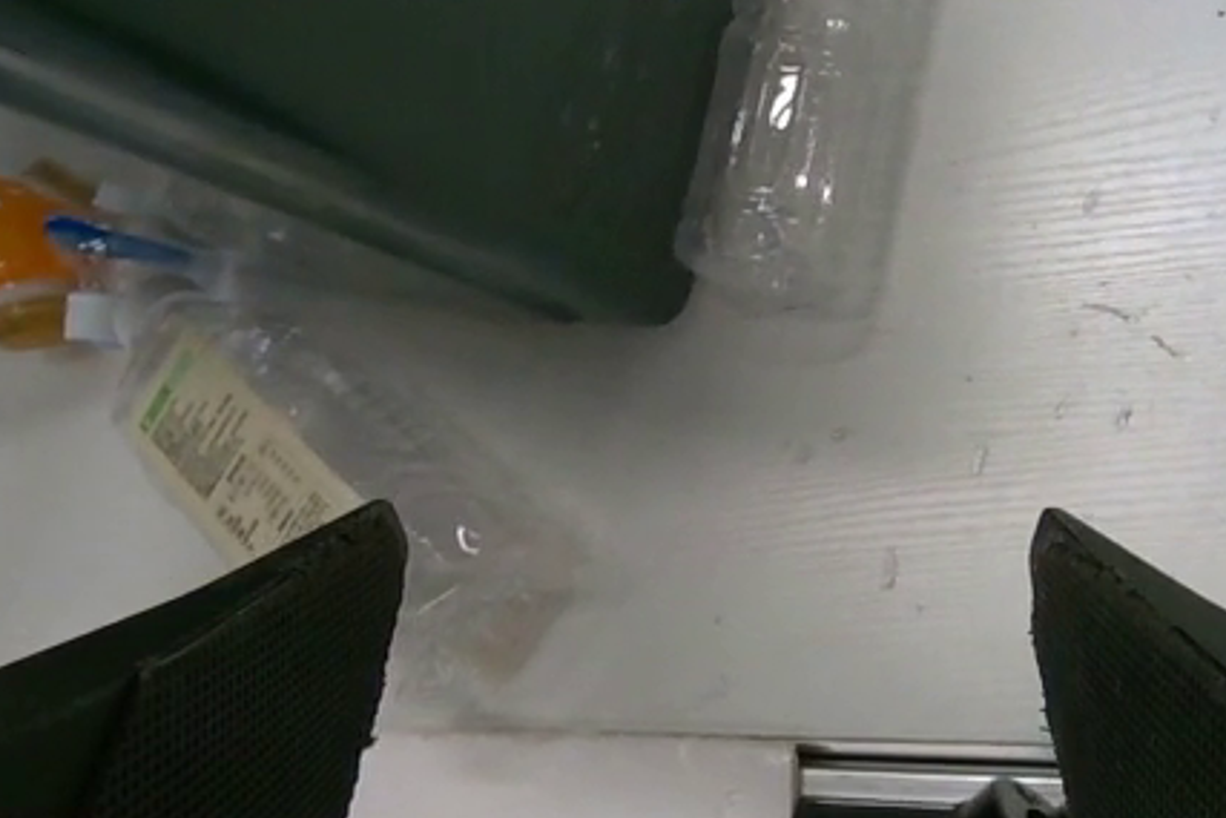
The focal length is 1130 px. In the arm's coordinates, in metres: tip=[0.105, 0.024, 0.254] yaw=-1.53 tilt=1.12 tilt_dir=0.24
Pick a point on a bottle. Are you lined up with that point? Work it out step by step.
Bottle: pixel (791, 213)
Spot straight below the gripper: (1030, 596)
Offset right in the picture ≈ -0.066 m
Offset up in the picture ≈ 0.124 m
Picture right, in the arm's axes = (cos(yaw), sin(yaw)) = (cos(-1.53), sin(-1.53)) = (0.041, -0.999)
Picture up, in the arm's axes = (-sin(yaw), cos(yaw)) = (0.999, 0.041)
Move = offset right × picture right + offset up × picture up = -0.066 × (0.041, -0.999) + 0.124 × (0.999, 0.041) = (0.121, 0.071) m
New position = tip + move = (0.105, 0.024) + (0.121, 0.071) = (0.226, 0.095) m
Length of the move = √(0.121² + 0.071²) = 0.140 m
Lined up (within 0.02 m)? 0.140 ≥ 0.02, so no
